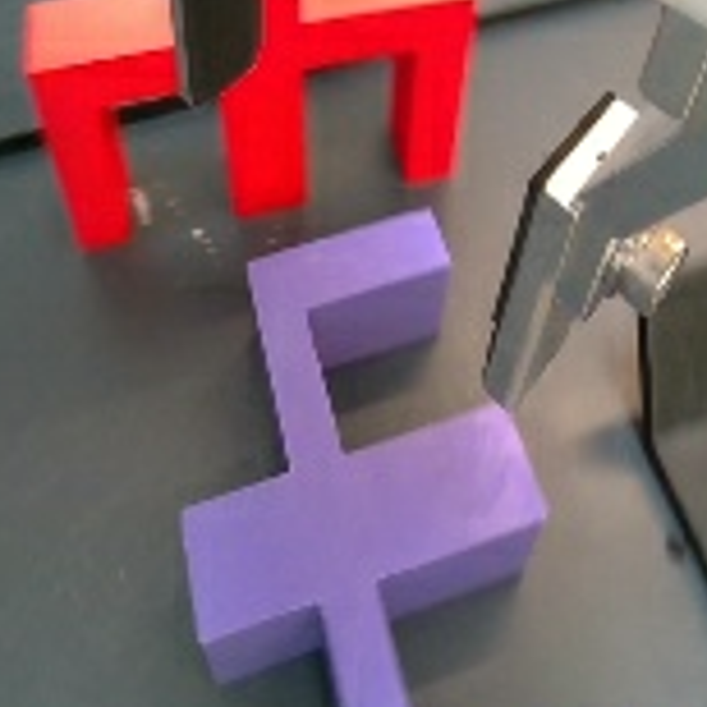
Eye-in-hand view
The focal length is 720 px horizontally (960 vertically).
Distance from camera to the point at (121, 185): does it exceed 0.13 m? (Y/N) Y
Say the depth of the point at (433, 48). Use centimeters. 26.3 cm
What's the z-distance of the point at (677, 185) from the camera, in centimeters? 10.1 cm
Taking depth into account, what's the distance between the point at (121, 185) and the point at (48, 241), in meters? 0.037 m
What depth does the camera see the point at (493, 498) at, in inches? 8.3 in
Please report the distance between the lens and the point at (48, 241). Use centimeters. 28.6 cm
